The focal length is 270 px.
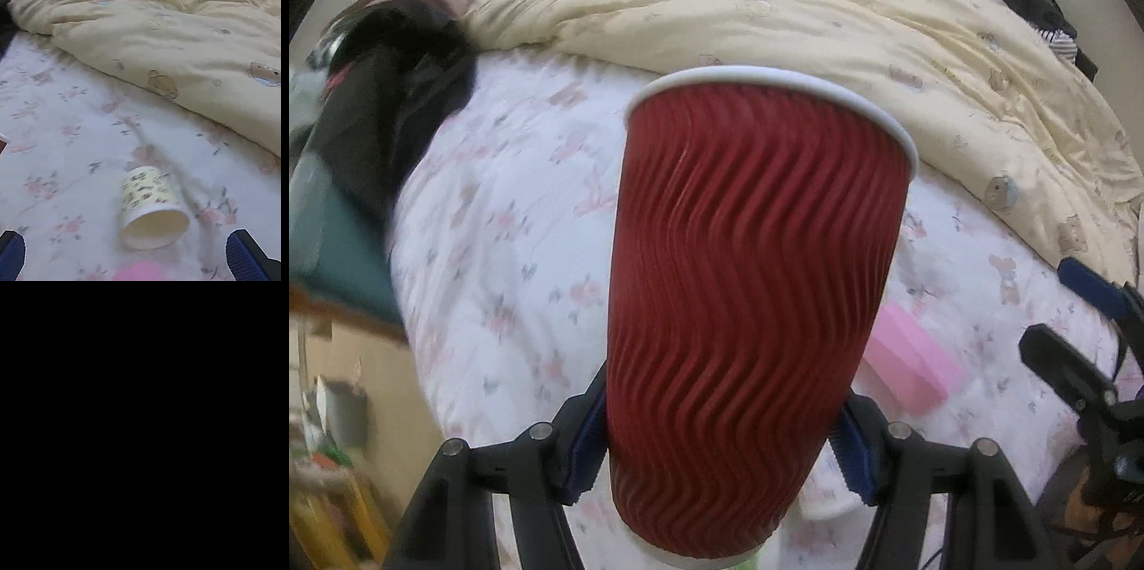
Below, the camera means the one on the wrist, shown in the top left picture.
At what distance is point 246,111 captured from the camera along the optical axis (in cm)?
30.5

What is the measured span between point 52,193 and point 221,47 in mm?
318

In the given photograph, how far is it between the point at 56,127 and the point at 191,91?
22.9cm

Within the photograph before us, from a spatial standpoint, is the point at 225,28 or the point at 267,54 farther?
the point at 225,28

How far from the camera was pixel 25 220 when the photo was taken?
0.33 m

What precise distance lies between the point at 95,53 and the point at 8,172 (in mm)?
261

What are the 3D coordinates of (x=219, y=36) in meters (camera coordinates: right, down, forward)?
(0.124, -0.164, 0.390)

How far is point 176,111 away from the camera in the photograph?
15.57 inches

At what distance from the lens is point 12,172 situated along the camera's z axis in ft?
1.27

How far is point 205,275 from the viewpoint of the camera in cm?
24.9

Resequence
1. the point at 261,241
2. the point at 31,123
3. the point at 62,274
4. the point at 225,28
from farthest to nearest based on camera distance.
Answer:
the point at 31,123, the point at 225,28, the point at 62,274, the point at 261,241

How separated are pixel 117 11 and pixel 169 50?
7.83 inches

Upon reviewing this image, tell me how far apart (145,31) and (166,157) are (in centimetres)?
21.8

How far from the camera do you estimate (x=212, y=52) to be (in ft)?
1.20

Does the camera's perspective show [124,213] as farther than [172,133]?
No

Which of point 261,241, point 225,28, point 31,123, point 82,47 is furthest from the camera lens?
point 82,47

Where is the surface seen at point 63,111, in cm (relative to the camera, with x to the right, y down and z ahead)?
(-13.4, -5.1, 45.8)

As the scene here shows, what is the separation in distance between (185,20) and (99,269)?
0.40m

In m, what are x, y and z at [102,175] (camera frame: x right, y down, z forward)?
(-0.052, 0.047, 0.362)

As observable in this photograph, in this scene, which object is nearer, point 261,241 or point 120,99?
point 261,241

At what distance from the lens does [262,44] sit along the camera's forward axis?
1.206ft

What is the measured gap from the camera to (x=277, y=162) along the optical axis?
0.30 metres

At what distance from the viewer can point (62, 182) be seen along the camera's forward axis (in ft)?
1.19
